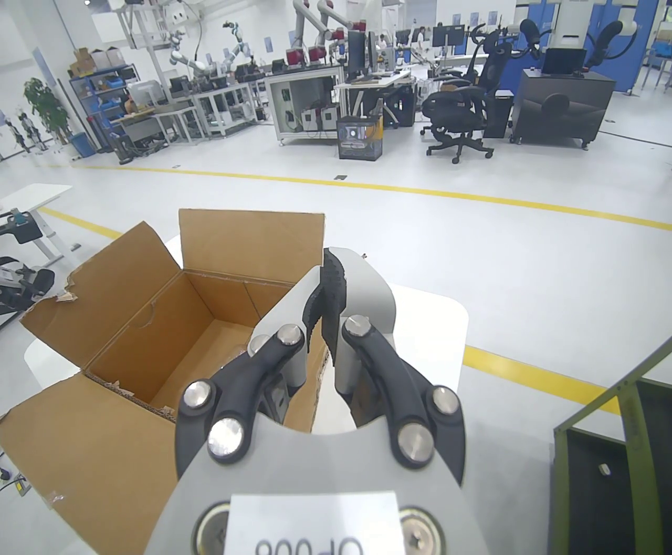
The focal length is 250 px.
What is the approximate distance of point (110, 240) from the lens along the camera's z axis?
2216mm

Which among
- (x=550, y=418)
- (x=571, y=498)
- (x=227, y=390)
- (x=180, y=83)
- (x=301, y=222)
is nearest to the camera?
(x=227, y=390)

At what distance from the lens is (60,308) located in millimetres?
324

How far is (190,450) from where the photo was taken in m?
0.057

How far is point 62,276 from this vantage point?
6.223 feet

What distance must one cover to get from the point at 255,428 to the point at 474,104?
335.5 centimetres

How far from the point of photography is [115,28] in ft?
13.319

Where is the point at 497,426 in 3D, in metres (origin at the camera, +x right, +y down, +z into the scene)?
(0.629, 0.569, 0.855)

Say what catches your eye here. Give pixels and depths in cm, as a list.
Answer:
- box (158, 336): 47.1 cm

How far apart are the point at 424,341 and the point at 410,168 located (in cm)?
243.0

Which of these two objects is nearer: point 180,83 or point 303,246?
point 303,246

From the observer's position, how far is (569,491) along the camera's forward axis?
0.591 metres

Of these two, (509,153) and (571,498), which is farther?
(509,153)

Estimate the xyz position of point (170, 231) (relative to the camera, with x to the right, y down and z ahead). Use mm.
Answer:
(-1357, -329, 2202)

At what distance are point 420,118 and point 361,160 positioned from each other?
174.9cm

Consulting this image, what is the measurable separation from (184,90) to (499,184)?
5.080 m

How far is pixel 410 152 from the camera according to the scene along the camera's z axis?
285.4 centimetres

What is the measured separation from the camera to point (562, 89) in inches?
91.26
